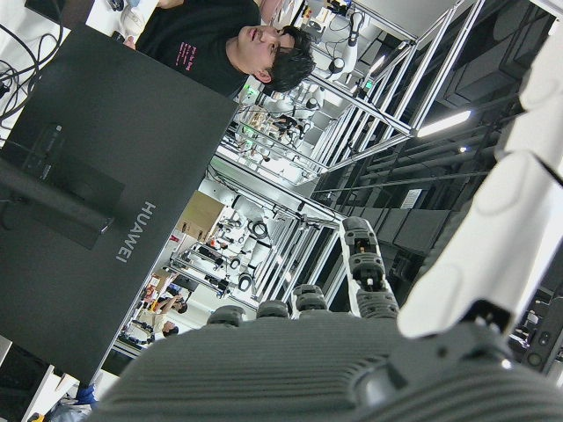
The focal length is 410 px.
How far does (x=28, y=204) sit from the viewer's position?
2.206 ft

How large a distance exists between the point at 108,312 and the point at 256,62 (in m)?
1.007

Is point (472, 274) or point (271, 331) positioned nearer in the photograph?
point (472, 274)

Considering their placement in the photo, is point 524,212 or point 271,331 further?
point 271,331

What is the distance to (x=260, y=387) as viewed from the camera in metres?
0.088

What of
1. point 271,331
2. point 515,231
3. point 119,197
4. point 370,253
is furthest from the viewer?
point 119,197

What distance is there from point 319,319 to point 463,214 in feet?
0.154

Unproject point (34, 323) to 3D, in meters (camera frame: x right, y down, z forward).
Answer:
(-0.412, 0.182, 0.675)

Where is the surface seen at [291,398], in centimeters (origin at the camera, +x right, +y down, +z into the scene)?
(0.2, 4.0, 8.8)

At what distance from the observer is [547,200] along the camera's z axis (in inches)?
3.37

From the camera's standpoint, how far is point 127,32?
3.553 ft

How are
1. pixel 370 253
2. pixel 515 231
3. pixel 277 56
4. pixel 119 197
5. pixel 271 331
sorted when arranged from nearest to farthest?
pixel 515 231 → pixel 271 331 → pixel 370 253 → pixel 119 197 → pixel 277 56

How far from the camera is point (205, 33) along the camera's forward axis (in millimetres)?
1430

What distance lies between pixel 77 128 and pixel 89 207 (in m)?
0.156

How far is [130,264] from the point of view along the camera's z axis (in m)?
0.667

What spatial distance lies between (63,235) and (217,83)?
93.3 centimetres

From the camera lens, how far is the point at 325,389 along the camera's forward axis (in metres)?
0.088

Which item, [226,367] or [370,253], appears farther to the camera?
[370,253]

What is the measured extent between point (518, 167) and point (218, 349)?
3.17 inches

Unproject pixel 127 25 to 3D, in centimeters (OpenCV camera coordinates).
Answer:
(-40.6, -49.1, 106.2)

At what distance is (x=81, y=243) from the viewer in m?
0.668

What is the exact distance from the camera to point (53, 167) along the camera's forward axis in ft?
2.215

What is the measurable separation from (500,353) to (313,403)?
3.9 centimetres
